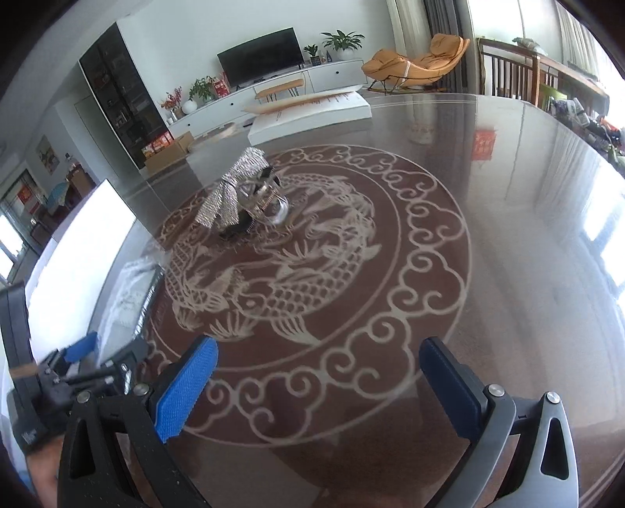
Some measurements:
The picture puts the table at (508, 234) at a depth of 15.2 centimetres.
Pixel (368, 297) sits 15.7 centimetres from the camera.
The estimated distance from the table at (508, 234) to pixel (245, 117) is 284.6 centimetres.
